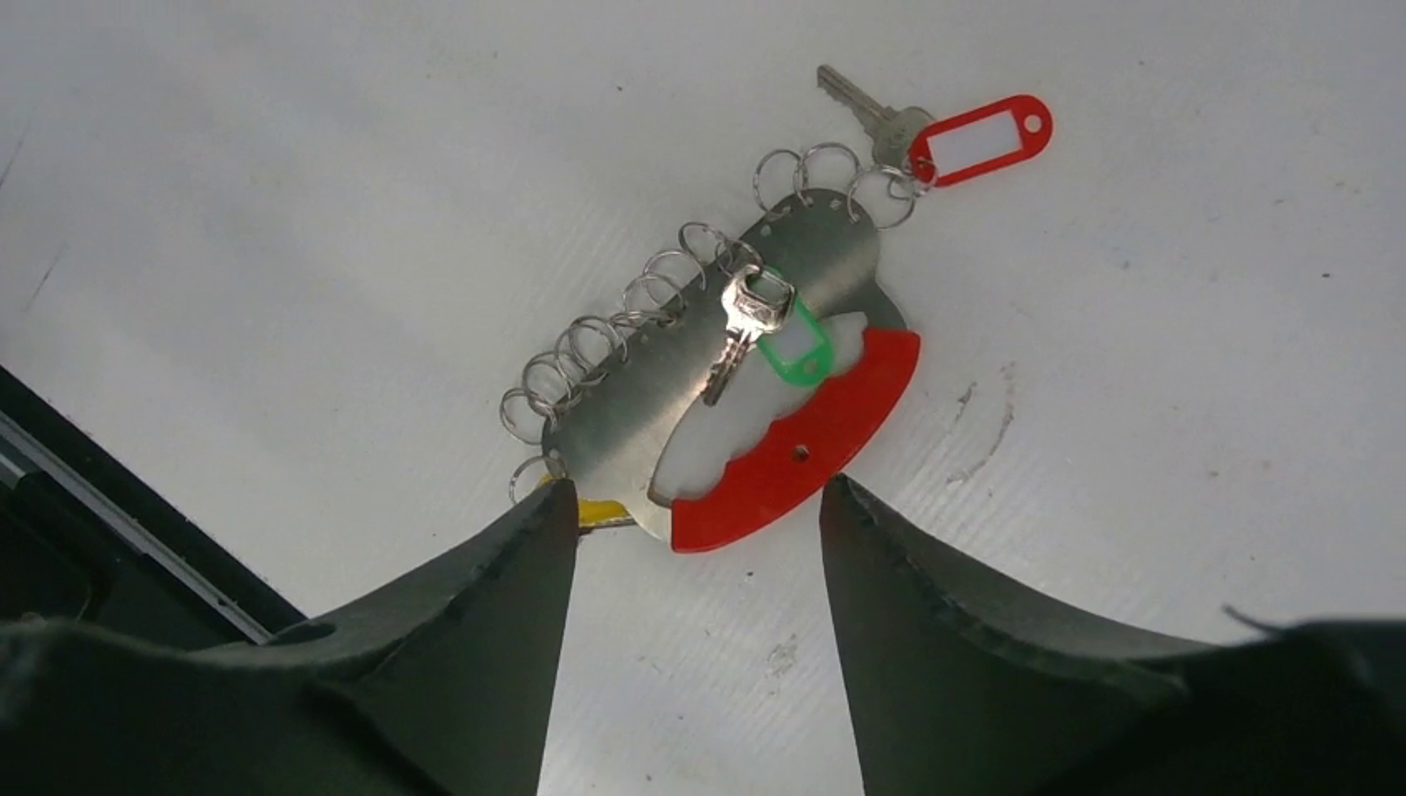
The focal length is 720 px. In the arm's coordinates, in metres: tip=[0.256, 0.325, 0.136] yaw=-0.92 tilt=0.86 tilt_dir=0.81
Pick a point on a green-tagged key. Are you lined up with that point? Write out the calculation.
Green-tagged key: at (798, 349)
Spot straight below the gripper: (758, 440)
Offset right in the picture ≈ 0.014 m
Offset up in the picture ≈ 0.033 m
Picture right, in the arm's axes = (cos(yaw), sin(yaw)) = (cos(-0.92), sin(-0.92)) = (0.606, -0.796)
Picture up, in the arm's axes = (-sin(yaw), cos(yaw)) = (0.796, 0.606)
Move = offset right · picture right + offset up · picture up = 0.014 · (0.606, -0.796) + 0.033 · (0.796, 0.606) = (0.035, 0.009) m
Goal = tip + move = (0.256, 0.325) + (0.035, 0.009) = (0.291, 0.334) m
Length of the move = √(0.035² + 0.009²) = 0.036 m
Lined up (within 0.02 m)? 0.036 ≥ 0.02, so no
